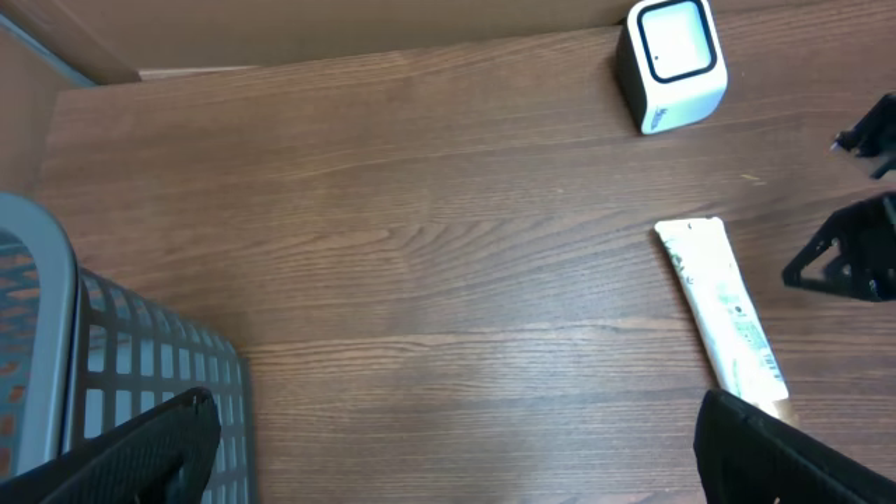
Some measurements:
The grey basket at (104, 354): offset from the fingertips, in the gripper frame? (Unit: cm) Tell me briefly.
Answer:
Move 20.8 centimeters left, 10.1 centimeters down and 14.4 centimeters forward.
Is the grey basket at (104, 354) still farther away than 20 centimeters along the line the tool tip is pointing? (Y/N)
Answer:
N
